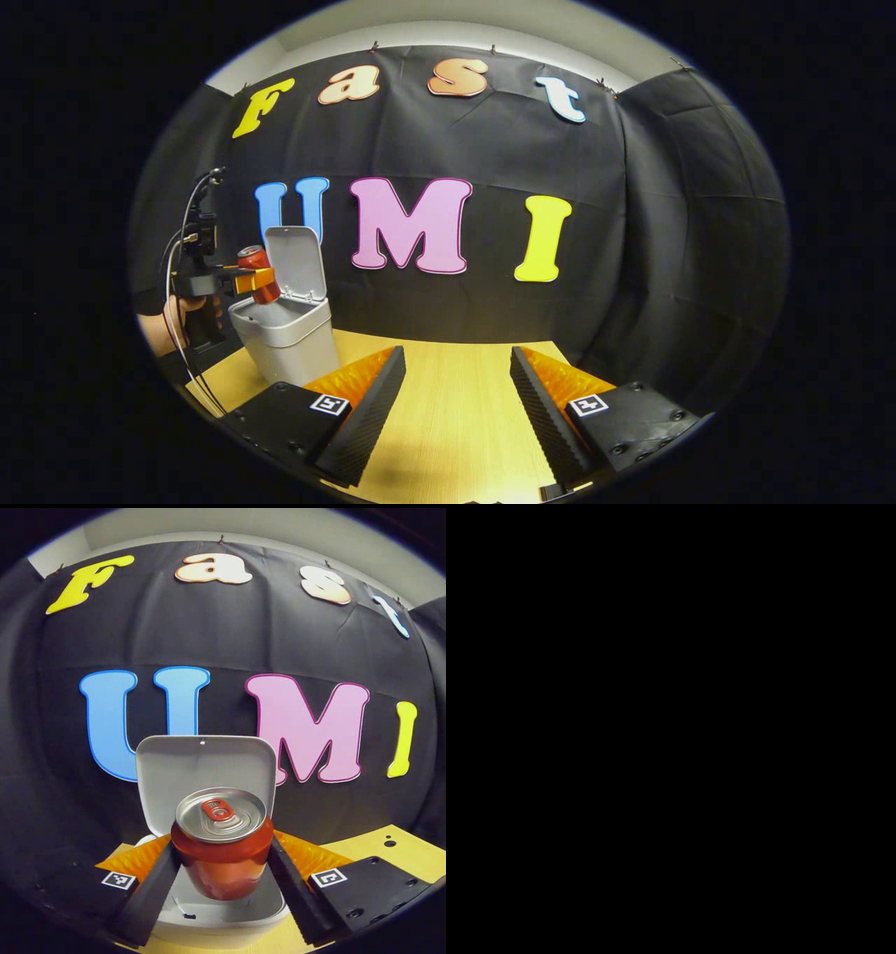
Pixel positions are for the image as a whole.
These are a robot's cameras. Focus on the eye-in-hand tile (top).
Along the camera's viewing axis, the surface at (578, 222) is twenty-seven inches out.
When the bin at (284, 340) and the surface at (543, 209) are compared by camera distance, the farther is the surface at (543, 209).
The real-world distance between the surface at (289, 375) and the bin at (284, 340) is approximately four inches.
